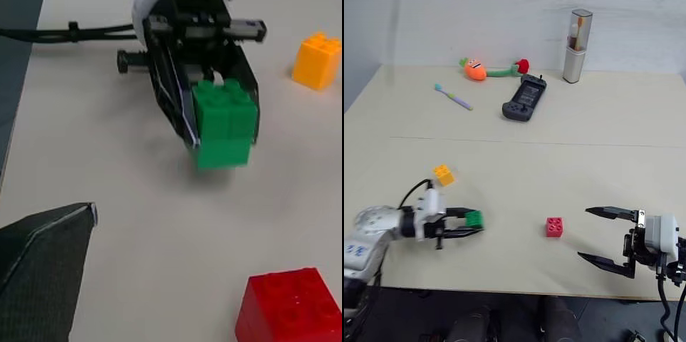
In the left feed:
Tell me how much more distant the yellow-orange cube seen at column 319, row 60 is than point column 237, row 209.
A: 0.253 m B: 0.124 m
B
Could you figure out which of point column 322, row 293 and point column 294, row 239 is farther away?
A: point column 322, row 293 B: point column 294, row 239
B
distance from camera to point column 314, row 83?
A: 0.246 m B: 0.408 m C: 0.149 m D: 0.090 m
B
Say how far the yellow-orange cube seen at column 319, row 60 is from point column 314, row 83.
0.022 m
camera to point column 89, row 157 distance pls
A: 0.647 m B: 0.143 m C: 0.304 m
C
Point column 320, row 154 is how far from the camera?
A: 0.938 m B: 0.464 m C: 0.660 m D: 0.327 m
D
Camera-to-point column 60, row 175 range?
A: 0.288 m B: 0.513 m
A
